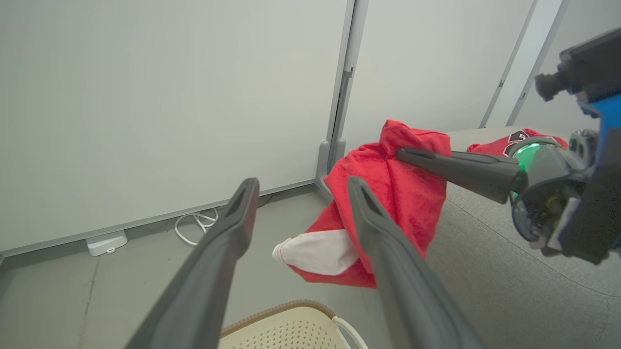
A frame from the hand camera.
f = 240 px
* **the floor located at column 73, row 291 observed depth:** 54.2 cm
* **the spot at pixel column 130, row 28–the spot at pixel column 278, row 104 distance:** 38.4 cm
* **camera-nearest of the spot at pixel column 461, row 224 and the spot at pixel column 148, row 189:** The spot at pixel column 461, row 224
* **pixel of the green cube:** No green cube in this image
